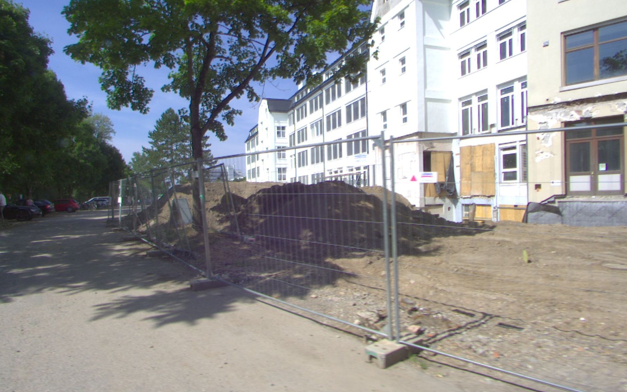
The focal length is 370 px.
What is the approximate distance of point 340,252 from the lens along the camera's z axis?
9.20 metres

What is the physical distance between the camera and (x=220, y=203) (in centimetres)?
1529

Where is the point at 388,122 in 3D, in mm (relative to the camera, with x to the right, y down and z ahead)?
(6945, -6569, 34860)

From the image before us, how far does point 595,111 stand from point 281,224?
16.1 m

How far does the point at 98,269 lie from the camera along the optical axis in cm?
735

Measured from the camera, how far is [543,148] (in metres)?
19.4

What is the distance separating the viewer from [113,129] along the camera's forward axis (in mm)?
75463

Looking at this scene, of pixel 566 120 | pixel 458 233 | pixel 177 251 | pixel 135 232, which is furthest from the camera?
pixel 566 120

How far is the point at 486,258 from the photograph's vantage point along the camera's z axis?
8429 millimetres

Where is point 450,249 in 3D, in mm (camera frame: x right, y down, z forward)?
(3297, 1257, 9175)

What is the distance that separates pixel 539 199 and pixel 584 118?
411 centimetres

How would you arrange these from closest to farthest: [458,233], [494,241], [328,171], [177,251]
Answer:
[177,251] < [494,241] < [458,233] < [328,171]

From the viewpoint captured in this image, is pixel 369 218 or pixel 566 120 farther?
pixel 566 120

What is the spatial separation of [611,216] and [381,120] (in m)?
21.2

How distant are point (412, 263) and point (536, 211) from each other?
14.7m

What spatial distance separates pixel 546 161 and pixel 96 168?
177 feet

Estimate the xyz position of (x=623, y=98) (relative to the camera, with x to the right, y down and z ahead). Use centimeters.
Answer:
(1400, -422, 1759)

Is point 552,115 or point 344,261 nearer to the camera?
point 344,261

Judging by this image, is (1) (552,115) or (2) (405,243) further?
(1) (552,115)

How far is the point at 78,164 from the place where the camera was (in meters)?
49.6

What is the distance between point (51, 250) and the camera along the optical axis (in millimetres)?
9672

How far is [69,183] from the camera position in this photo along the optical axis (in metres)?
53.5

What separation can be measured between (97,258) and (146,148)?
218ft
